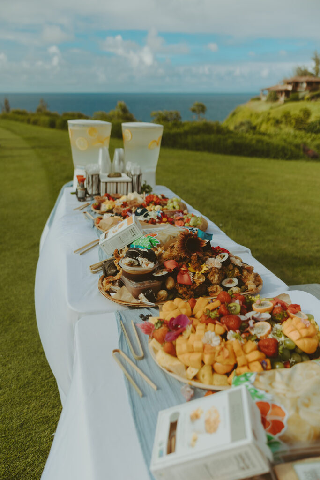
- distance from camera to the gold serving tongs at 135,368? Answer in centimetres. Tell me briefly.
- About 100.1 cm.
- How far away from the viewer does the cardboard box at 121,235 sit? Answer in centimetres. Tell me briefly.
- 140.9 cm from the camera.
- Please tell me the depth of the surface at 242,333 as seen from the camera. Answer in centimetres. Tell me briefly.
- 103.0 cm from the camera.
- i need the depth for the surface at 141,341
Answer in centimetres. Answer in a sentence.
- It's roughly 109.5 cm from the lens.
